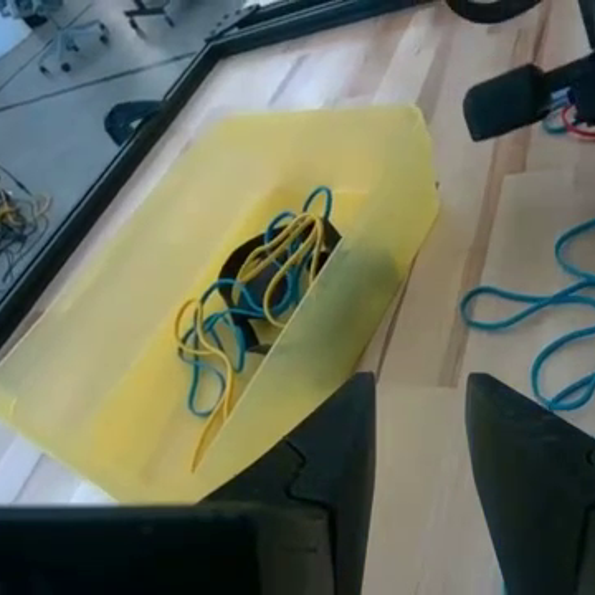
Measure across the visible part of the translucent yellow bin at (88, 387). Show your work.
True span ≈ 29.4 cm
Edge pixels: (82, 473), (403, 108)
Span in the image = √((403 - 82)² + (473 - 108)²) = 486 px
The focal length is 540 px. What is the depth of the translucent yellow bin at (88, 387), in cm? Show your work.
Depth = focal length · true span / span in the image = 540 · 29.4 / 486 = 32.7 cm
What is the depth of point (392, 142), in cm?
33.9
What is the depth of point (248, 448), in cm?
23.5
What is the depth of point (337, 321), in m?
0.274
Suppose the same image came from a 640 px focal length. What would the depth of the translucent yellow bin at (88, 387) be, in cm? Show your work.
Depth = focal length · true span / span in the image = 640 · 29.4 / 486 = 38.7 cm
